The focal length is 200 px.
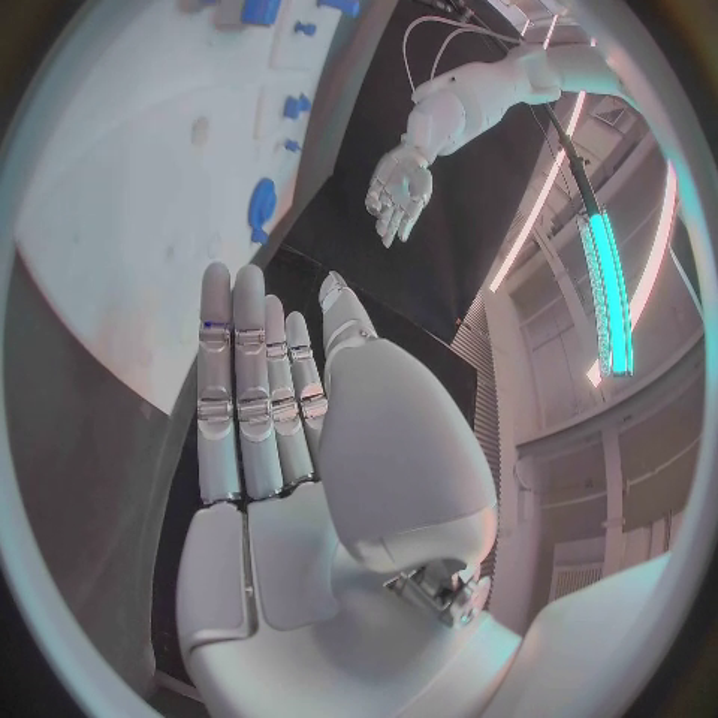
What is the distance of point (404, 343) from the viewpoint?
3.340 feet

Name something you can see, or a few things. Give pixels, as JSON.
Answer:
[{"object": "board", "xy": [135, 196]}]
